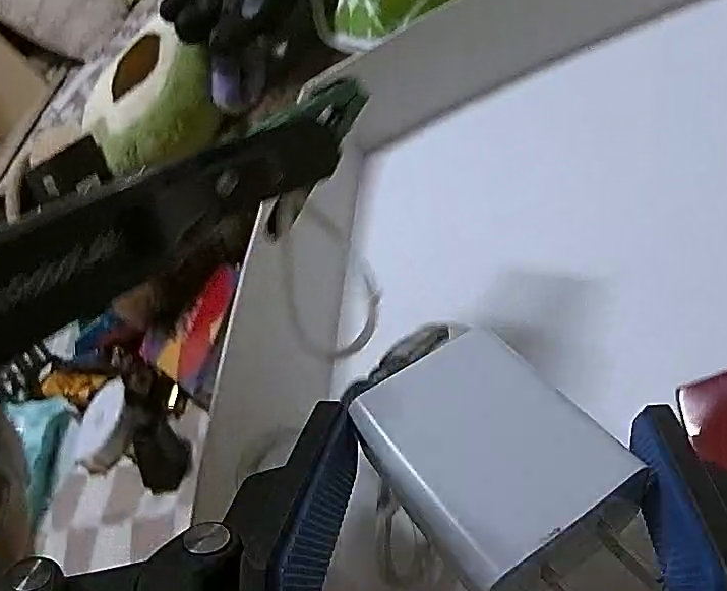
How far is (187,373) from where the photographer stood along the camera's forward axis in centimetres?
27.2

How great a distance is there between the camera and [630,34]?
246 millimetres

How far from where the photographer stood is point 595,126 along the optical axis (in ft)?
0.761

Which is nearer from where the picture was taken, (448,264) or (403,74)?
(448,264)

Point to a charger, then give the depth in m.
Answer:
[491,462], 0.103 m

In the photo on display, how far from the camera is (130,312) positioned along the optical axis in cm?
30.3

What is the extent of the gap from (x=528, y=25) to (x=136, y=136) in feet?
1.007

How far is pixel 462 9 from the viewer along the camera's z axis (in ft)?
0.861

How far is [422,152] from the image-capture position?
0.298 meters

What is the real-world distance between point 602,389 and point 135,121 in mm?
396

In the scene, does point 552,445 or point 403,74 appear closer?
point 552,445

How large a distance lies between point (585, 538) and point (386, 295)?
170mm

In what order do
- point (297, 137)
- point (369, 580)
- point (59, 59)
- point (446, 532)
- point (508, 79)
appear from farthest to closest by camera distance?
point (59, 59), point (508, 79), point (369, 580), point (297, 137), point (446, 532)

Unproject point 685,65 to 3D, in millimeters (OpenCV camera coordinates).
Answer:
(127, -93, 216)

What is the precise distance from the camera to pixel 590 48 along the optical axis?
25.9cm

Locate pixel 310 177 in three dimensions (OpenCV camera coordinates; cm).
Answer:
(-1.4, -3.1, 16.5)

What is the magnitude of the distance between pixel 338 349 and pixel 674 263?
138 millimetres

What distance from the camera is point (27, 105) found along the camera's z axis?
4.031ft
